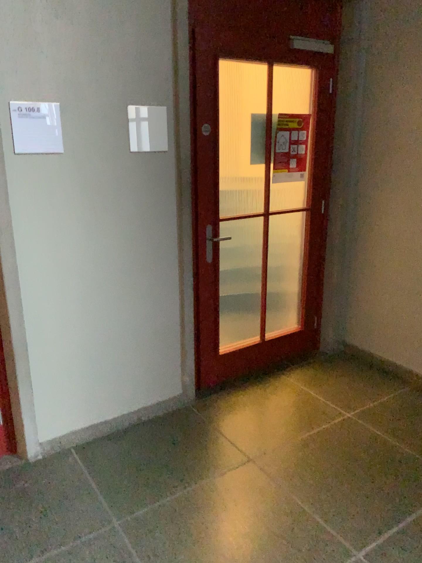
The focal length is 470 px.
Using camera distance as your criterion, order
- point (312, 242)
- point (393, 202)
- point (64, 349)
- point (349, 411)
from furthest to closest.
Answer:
point (312, 242), point (393, 202), point (349, 411), point (64, 349)

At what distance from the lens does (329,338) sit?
356cm

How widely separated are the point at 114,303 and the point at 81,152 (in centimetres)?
78

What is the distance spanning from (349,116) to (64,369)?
2.44m

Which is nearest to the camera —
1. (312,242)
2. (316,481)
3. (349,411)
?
(316,481)

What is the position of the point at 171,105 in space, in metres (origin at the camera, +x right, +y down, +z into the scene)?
(-0.20, -0.87, 2.39)

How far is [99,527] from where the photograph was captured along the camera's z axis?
1942 millimetres

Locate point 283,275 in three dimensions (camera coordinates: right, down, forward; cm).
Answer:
(50, 0, 318)

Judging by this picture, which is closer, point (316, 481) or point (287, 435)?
point (316, 481)

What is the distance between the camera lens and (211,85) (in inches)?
100.0

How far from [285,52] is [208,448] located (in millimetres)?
2317

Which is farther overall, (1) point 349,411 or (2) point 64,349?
(1) point 349,411

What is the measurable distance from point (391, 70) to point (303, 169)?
79 centimetres

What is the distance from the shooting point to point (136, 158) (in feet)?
7.69

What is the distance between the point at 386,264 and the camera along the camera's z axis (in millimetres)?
3152

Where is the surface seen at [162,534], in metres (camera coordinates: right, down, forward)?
(-0.20, 1.06, 1.92)

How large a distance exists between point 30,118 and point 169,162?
2.36 ft

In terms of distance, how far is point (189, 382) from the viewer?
2812 millimetres

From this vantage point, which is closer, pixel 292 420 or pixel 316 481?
pixel 316 481

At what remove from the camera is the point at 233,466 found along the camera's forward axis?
2.31 m

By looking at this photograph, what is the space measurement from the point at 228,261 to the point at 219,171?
0.54 meters

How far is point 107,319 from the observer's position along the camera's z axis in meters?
2.45

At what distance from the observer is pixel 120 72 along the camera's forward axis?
2209mm
